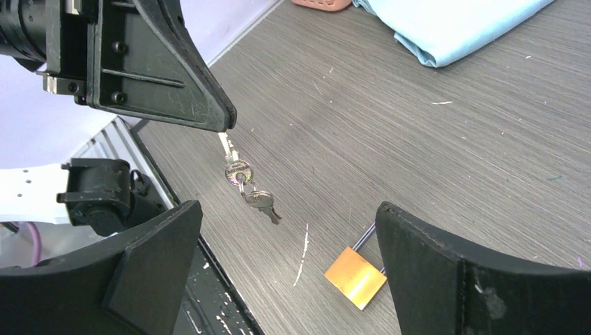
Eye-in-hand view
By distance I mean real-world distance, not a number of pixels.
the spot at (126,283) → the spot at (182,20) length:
7.1 inches.
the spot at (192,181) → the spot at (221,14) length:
16.2 inches.
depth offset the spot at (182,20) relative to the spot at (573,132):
-5.3 inches.
